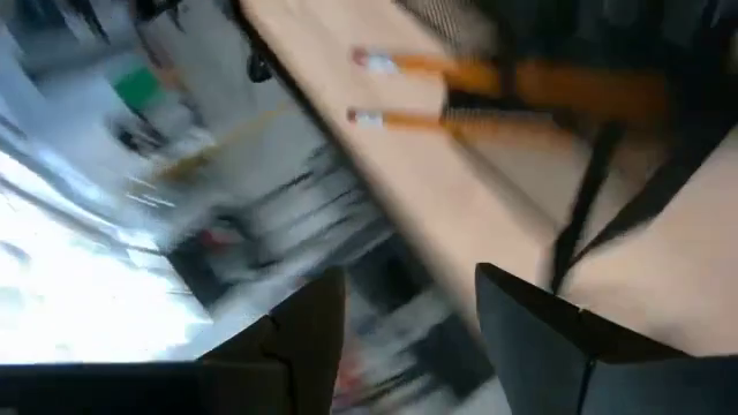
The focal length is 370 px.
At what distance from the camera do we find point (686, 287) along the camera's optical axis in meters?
0.250

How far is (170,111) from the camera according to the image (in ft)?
12.180

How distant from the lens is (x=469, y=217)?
1.356 feet

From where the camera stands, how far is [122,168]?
341.8 centimetres

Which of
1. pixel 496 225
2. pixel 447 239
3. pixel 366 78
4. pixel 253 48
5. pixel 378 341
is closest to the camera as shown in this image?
pixel 496 225

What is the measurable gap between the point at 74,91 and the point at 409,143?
4.487 meters

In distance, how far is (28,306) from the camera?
2.664m

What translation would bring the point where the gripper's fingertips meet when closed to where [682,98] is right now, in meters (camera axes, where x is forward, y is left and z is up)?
(0.076, -0.145, 0.076)

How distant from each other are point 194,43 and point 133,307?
276.1 centimetres

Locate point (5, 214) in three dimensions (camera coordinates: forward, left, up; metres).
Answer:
(2.951, 2.925, -0.028)

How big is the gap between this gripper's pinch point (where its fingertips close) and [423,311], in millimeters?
2372

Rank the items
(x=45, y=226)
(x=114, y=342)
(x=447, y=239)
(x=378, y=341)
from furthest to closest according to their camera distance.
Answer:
(x=45, y=226) → (x=114, y=342) → (x=378, y=341) → (x=447, y=239)

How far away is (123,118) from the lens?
362.1 cm

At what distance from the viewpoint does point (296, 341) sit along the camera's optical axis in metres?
0.064

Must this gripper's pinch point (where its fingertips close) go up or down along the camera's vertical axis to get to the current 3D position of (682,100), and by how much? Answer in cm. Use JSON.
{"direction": "up", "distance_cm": 7.5}

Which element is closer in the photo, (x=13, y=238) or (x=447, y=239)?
(x=447, y=239)

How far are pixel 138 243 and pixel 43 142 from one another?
1.422 m

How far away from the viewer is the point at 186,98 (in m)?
3.773

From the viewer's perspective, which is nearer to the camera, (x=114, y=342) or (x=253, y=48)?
(x=253, y=48)

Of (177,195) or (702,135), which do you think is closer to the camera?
(702,135)

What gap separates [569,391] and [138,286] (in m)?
3.389

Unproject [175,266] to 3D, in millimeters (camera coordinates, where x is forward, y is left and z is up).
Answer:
(2845, 1503, -425)

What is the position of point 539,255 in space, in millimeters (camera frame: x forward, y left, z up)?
(354, -159, -42)

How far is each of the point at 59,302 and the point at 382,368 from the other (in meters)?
2.418

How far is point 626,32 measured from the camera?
0.184 m

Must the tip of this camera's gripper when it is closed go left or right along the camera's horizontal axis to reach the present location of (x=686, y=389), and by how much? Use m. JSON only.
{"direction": "right", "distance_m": 0.025}

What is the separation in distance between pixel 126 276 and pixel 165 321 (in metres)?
0.500
